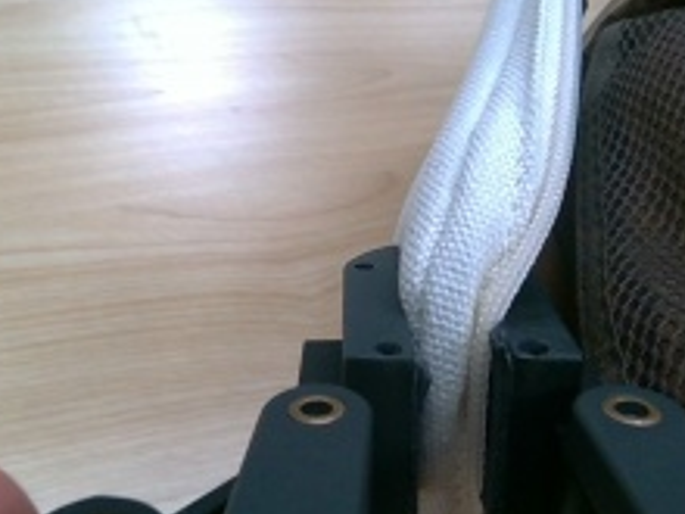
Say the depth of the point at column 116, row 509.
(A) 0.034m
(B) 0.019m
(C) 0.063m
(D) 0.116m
(C)
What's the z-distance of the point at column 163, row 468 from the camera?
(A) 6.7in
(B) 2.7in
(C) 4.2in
(A)
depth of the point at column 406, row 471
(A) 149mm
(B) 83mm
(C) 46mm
(B)
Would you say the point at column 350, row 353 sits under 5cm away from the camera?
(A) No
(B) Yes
(A)
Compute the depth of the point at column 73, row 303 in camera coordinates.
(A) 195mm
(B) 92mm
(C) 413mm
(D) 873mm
(A)
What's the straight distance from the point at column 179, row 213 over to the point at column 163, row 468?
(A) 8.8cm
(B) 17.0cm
(A)
